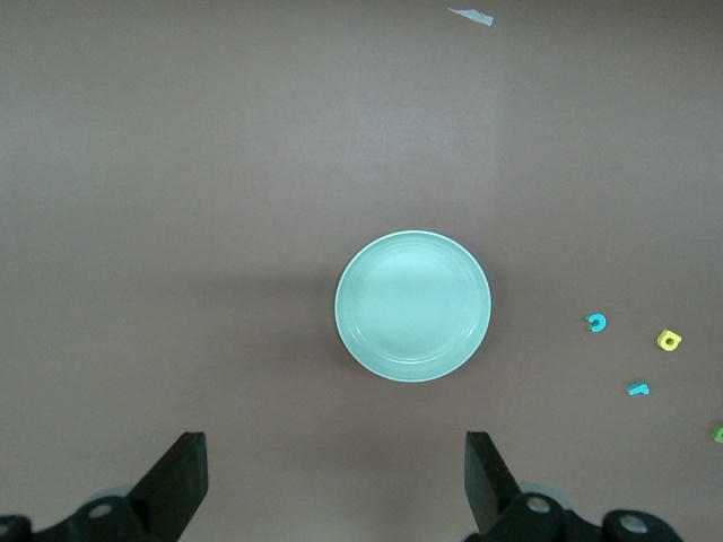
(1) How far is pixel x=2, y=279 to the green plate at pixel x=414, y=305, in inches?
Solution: 21.4in
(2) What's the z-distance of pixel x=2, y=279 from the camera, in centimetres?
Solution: 57.5cm
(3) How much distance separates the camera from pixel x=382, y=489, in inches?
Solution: 24.7in
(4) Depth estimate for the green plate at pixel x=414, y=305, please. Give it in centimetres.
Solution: 57.3cm
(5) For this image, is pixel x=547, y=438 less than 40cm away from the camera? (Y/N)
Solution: N
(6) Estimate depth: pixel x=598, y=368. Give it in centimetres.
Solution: 59.3cm
